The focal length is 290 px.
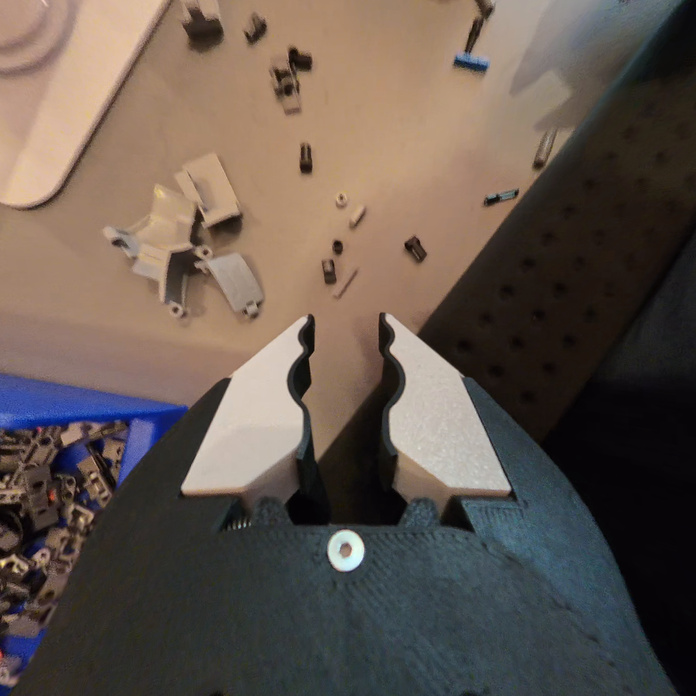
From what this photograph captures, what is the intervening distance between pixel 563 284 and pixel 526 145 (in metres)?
0.10

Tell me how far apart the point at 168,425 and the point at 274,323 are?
0.09 m

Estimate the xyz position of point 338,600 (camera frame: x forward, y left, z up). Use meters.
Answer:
(0.044, 0.001, -0.038)

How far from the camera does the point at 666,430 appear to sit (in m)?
0.15

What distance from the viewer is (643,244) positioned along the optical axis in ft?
0.59

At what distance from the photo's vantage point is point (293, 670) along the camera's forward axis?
0.124ft

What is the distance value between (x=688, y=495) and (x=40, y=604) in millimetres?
362

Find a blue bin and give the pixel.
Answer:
[75, 399]

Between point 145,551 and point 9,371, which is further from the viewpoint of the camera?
point 9,371

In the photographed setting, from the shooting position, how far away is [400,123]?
20.2 centimetres

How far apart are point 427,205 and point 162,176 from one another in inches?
7.14

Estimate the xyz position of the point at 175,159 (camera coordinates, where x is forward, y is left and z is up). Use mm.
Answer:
(199, 118, 129)

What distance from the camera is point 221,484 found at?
2.49 inches

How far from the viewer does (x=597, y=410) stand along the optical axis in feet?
0.59

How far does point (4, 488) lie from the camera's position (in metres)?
0.18

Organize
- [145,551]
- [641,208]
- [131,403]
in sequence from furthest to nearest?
1. [641,208]
2. [131,403]
3. [145,551]

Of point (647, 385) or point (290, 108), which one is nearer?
point (647, 385)

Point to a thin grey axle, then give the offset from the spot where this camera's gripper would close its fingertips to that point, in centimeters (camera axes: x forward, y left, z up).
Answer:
(346,282), offset (4.4, 0.1, 2.8)

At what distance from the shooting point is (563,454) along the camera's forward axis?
0.606 feet
